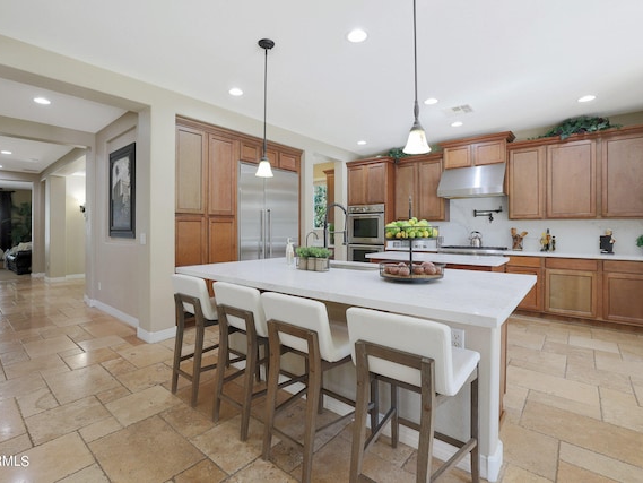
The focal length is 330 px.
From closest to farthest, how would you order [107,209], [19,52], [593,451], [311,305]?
[311,305]
[593,451]
[19,52]
[107,209]

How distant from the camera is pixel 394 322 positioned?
4.07 ft

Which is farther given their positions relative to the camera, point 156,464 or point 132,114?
point 132,114

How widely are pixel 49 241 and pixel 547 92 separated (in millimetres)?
9369

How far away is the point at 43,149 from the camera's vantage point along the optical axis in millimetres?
5485

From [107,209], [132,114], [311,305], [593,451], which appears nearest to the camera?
[311,305]

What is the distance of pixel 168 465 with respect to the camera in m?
1.66

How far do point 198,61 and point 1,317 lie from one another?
14.4ft

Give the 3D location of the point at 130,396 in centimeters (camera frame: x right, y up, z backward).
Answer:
(-138, -112, -233)

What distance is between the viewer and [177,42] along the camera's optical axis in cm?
257

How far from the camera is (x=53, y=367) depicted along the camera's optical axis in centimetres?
280

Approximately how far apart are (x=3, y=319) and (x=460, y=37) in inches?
240

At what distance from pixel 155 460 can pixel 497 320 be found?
5.89 feet

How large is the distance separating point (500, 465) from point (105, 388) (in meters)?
2.64

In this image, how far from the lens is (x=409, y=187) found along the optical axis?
5831mm

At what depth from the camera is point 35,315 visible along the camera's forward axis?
175 inches

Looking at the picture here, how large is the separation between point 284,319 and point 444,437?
0.94 metres

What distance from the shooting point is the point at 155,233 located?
133 inches

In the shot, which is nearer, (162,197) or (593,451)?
(593,451)

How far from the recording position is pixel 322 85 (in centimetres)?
340

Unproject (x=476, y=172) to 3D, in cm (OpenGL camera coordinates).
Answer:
(231, 103, -503)

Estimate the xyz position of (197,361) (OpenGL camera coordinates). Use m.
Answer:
(-0.85, -0.81, -2.20)

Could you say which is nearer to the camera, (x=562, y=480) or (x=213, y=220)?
(x=562, y=480)
